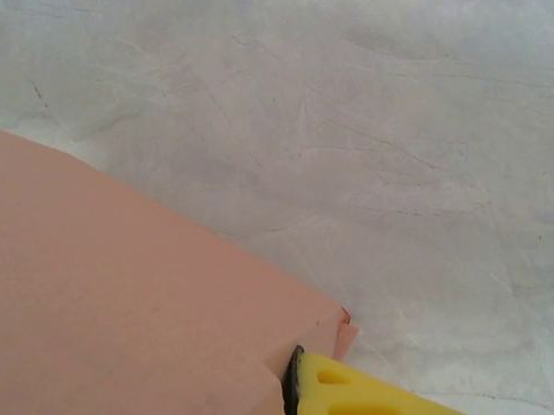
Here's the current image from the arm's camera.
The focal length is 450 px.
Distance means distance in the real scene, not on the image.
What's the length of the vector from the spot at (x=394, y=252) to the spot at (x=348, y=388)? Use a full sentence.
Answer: The 3D distance between the spot at (x=394, y=252) and the spot at (x=348, y=388) comes to 13.2 cm.
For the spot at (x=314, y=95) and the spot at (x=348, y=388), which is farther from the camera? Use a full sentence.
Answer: Comparing the spot at (x=314, y=95) with the spot at (x=348, y=388), the object at greater depth is the spot at (x=314, y=95).
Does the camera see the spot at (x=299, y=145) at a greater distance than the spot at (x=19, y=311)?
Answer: Yes.
